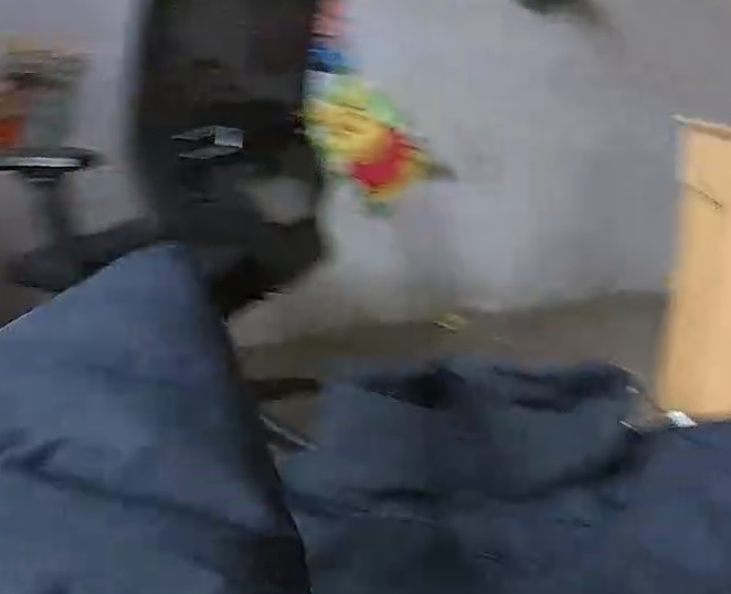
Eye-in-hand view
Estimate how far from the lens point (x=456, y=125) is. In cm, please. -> 195.8 centimeters, roughly.
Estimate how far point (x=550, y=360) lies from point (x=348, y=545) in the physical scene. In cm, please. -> I'd say 156.4 centimeters.
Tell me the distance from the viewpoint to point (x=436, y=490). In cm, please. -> About 42.1 centimeters.
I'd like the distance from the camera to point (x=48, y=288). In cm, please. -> The depth is 98.0 centimeters.
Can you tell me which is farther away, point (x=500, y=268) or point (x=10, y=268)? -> Point (x=500, y=268) is more distant.
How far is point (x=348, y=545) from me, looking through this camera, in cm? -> About 35.6 centimeters.
